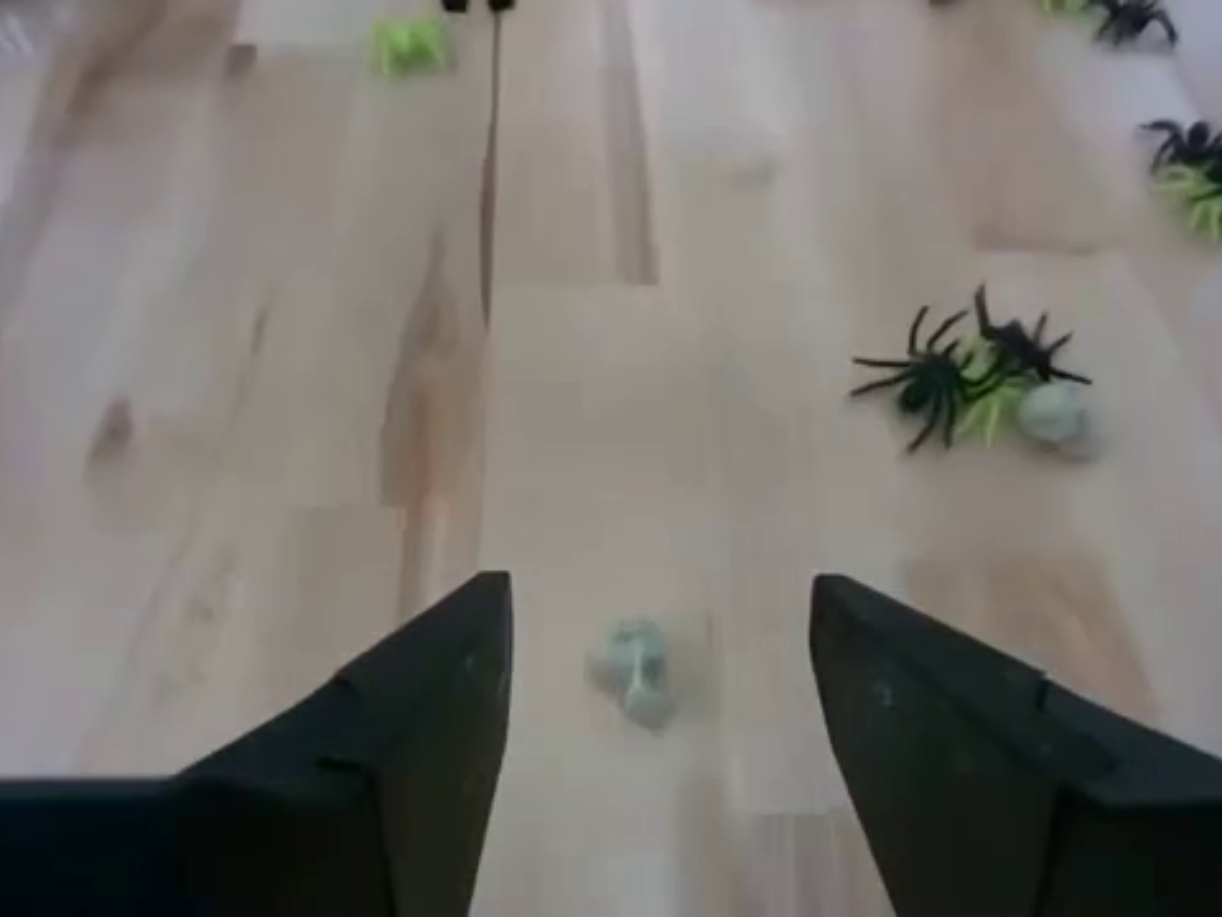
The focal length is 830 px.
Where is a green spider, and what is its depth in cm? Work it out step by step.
Location: (411, 39)
Edge pixels: (372, 48), (445, 43)
Size in the image = √((445 - 372)² + (48 - 43)²) = 73 px
Real size ≈ 2.4 cm
Depth = focal length × real size / size in the image = 830 × 2.4 / 73 = 27.3 cm
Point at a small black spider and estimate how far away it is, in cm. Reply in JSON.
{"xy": [1197, 149], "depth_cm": 24.1}
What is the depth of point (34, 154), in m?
0.234
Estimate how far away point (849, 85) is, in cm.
26.2
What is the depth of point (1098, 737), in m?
0.064
